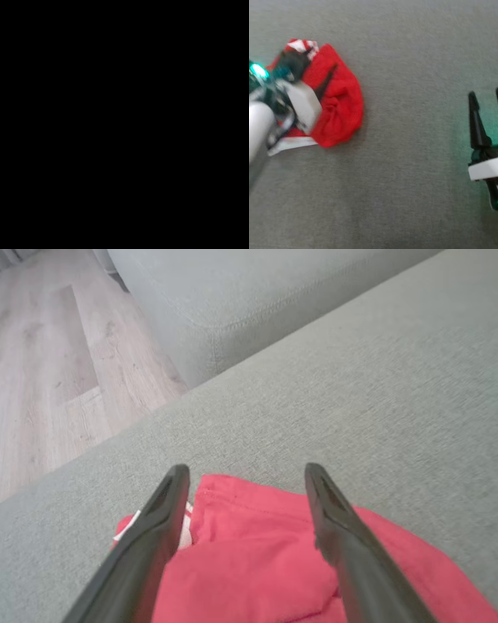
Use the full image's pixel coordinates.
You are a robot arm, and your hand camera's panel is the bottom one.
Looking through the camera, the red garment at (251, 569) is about 157 millimeters away.
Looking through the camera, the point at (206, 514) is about 196 millimeters away.
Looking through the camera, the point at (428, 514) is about 171 millimeters away.
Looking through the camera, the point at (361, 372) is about 258 millimeters away.
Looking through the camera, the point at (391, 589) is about 60 millimeters away.
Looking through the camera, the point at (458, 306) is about 284 millimeters away.
